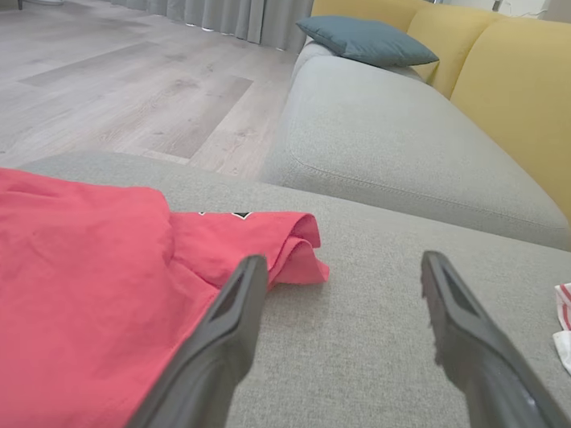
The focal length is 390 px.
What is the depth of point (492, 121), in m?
1.194
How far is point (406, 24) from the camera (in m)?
2.594
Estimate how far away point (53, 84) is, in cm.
146.1
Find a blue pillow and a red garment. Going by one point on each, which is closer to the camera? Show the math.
Blue pillow: at (367, 42), depth: about 157.3 cm
Red garment: at (39, 281), depth: about 21.2 cm
Depths: 21.2 < 157.3
Answer: red garment
